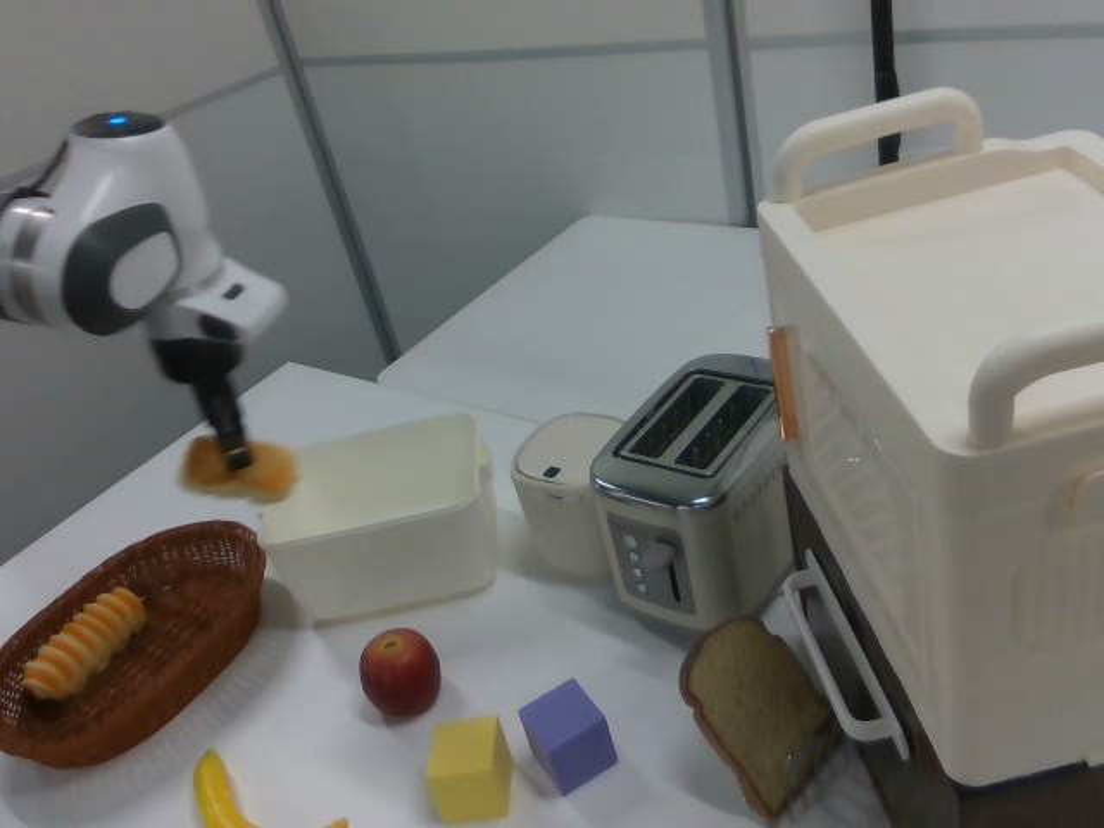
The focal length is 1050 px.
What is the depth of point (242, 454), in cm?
101.5
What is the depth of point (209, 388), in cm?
93.3
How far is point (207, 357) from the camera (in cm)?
91.5
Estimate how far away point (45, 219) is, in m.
0.754
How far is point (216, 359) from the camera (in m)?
0.921
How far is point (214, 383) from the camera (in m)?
0.932
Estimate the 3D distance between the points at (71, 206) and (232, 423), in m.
0.247
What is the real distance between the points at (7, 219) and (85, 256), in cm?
7.2
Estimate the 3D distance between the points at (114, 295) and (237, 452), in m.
0.278
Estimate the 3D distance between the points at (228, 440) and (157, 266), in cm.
21.4
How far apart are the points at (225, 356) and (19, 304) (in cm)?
19.0
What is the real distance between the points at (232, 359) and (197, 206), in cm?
15.0
